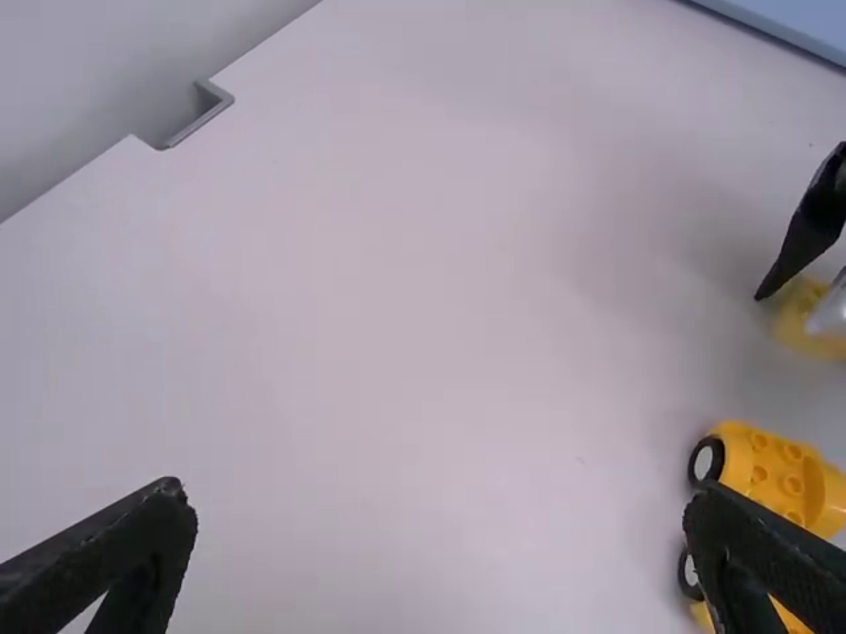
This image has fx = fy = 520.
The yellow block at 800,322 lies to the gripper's right.
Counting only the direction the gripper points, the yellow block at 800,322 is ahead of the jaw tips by twenty centimetres.
